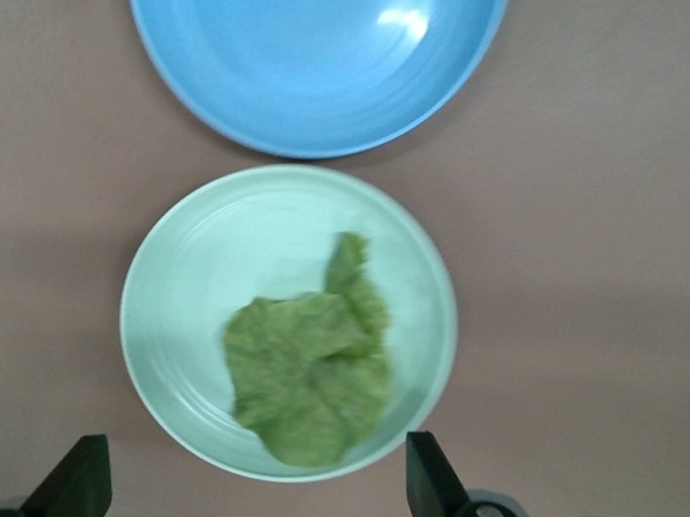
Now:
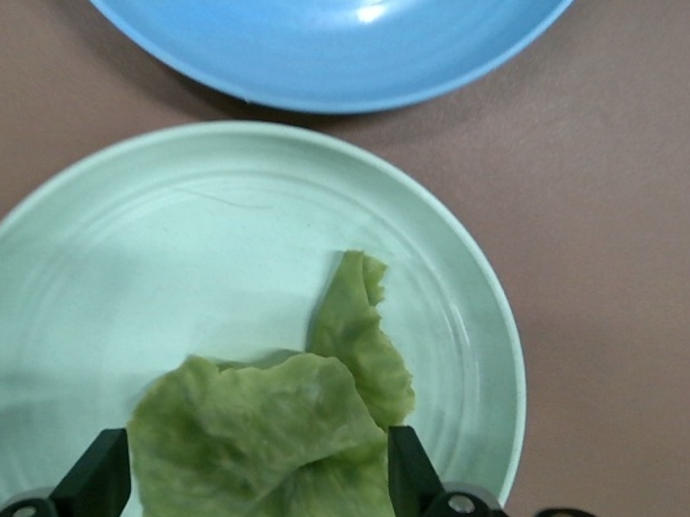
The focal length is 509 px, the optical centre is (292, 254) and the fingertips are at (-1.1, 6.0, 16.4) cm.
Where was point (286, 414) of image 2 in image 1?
[310, 328]
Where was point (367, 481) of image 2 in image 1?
[362, 366]
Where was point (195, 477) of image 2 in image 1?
[261, 365]
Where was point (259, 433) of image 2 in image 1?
[296, 340]
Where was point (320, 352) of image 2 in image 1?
[330, 291]
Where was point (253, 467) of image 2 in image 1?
[294, 359]
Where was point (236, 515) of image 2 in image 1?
[286, 387]
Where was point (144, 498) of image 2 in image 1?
[234, 378]
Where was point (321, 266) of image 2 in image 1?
[329, 241]
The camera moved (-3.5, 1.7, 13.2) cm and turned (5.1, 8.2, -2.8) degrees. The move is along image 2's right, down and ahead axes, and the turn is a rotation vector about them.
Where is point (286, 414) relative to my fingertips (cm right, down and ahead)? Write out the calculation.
Same point in image 1: (310, 328)
Lens distortion: small
Without the rotation = (310, 328) rotated by (-5.1, -8.2, 2.8) degrees = (232, 375)
Disparity in x = 232 - 286 = -54 px
Pixels from centre = 232 - 292 = -60 px
Depth = (focal length * move right - pixels from centre * move ahead) / disparity = (509 * (-3.5) - (-60) * 13.2) / (-54) = (-1781.5 - (-792)) / (-54) = -989.5 / (-54) = 18.3 cm
Right of the camera = (x - centre x) * depth / focal length = (286 - 292) * 18.3 / 509 = -0.2 cm
Down from the camera = (y - centre y) * depth / focal length = (414 - 254) * 18.3 / 509 = 5.8 cm
Offset = (right, down, depth) - fingertips = (-0.2, 5.8, 18.3) - (-1.1, 6.0, 16.4) = (0.9, -0.2, 1.9) cm
Between the fingers? no
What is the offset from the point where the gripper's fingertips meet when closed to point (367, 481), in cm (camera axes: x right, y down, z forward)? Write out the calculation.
Same point in image 1: (362, 366)
Lens distortion: small
Without the rotation = (362, 366) rotated by (-5.1, -8.2, 2.8) degrees = (283, 415)
Disparity in x = 283 - 367 = -84 px
Pixels from centre = 283 - 292 = -9 px
Depth = (focal length * move right - pixels from centre * move ahead) / disparity = (509 * (-3.5) - (-9) * 13.2) / (-84) = (-1781.5 - (-118.8)) / (-84) = -1662.7 / (-84) = 19.8 cm
Right of the camera = (x - centre x) * depth / focal length = (367 - 292) * 19.8 / 509 = 2.9 cm
Down from the camera = (y - centre y) * depth / focal length = (481 - 254) * 19.8 / 509 = 8.8 cm
Offset = (right, down, depth) - fingertips = (2.9, 8.8, 19.8) - (-1.1, 6.0, 16.4) = (4.0, 2.8, 3.4) cm
Between the fingers? no
